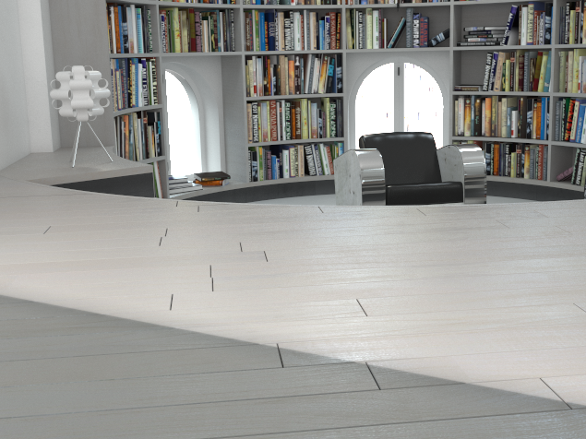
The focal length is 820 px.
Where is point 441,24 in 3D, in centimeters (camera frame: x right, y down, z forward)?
(133, -175, 730)

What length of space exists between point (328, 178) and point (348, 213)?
4447mm

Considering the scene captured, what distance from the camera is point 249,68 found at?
6917 mm

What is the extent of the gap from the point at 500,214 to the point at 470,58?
4737 mm

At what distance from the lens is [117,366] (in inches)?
60.4

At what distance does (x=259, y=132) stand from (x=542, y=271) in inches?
203

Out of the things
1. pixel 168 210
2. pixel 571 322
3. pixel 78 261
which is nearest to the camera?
pixel 571 322

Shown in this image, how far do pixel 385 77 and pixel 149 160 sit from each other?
87.8 ft

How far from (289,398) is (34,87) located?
4093 mm

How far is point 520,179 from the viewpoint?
688 cm

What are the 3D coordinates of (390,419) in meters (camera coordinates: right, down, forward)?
(0.15, 0.31, 1.28)

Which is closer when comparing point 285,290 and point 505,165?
point 285,290

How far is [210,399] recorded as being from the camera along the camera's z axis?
1374 millimetres

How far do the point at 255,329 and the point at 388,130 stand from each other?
1223 inches

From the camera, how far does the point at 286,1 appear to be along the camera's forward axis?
697 centimetres

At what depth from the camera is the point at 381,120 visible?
32169mm

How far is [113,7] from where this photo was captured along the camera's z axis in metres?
5.54

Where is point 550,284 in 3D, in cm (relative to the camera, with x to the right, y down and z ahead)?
(63, 16, 197)

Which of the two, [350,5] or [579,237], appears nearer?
[579,237]

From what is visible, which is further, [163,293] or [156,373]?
[163,293]

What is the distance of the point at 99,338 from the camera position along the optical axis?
169cm

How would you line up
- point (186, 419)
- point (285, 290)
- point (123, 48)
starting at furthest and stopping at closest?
point (123, 48), point (285, 290), point (186, 419)

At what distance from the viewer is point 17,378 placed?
149cm
